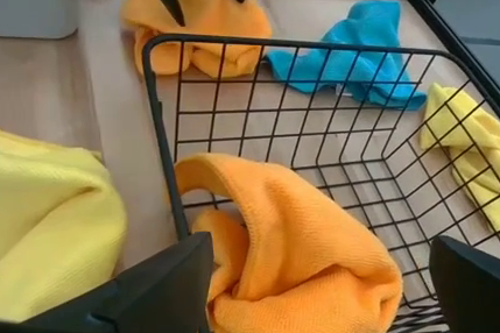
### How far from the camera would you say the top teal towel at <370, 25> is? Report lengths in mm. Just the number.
472

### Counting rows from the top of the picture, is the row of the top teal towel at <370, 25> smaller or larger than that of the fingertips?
smaller

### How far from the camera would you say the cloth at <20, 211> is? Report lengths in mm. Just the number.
227

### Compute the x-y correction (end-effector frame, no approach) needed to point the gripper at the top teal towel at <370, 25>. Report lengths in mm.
right by 88, up by 74

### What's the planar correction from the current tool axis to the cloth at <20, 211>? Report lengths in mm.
left by 174, down by 41

